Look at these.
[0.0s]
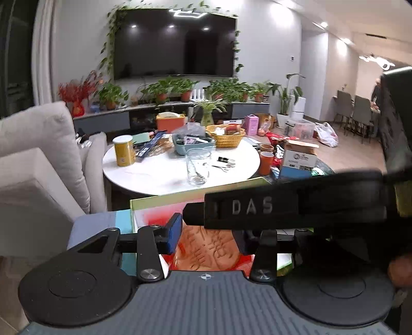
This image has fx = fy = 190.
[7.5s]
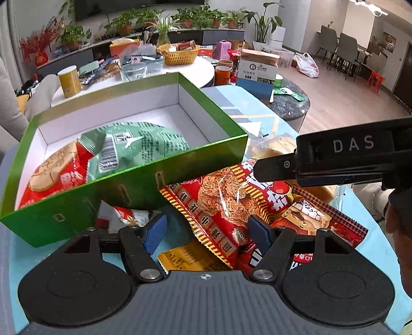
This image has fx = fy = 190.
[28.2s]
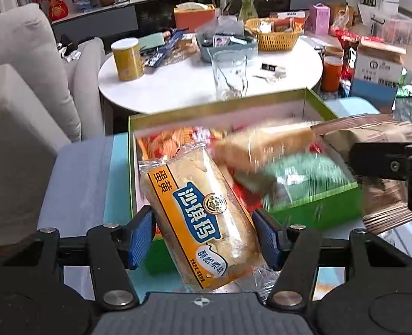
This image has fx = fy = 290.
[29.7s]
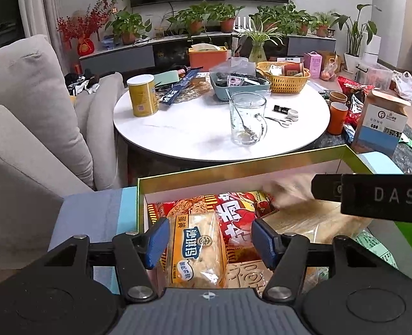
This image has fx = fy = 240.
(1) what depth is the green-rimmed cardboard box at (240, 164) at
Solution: Approx. 0.27 m.
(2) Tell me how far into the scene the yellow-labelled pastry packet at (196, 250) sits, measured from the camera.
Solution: Approx. 0.17 m.
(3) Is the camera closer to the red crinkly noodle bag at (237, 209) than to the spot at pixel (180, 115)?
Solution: Yep.
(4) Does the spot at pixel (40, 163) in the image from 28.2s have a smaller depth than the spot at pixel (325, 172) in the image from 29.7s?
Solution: Nope.
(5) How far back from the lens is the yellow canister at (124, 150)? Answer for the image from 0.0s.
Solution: Approx. 0.75 m.
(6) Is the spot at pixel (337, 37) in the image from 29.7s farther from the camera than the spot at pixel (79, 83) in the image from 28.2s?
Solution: Yep.
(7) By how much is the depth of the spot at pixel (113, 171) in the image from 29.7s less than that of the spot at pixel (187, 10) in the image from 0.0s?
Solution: 1.20 m.
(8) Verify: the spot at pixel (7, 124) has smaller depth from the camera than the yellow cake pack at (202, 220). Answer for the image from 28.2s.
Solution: Nope.
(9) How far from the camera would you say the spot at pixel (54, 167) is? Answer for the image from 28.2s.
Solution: Approx. 0.43 m.
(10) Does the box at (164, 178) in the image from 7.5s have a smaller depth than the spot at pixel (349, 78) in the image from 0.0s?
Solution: Yep.
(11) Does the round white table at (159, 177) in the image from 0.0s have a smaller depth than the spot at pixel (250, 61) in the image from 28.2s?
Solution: Yep.
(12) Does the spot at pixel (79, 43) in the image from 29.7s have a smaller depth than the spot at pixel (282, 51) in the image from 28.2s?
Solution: Nope.
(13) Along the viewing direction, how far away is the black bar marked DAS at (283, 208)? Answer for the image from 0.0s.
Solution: Approx. 0.06 m.
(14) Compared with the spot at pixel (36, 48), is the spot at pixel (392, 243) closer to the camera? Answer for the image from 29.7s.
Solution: Yep.
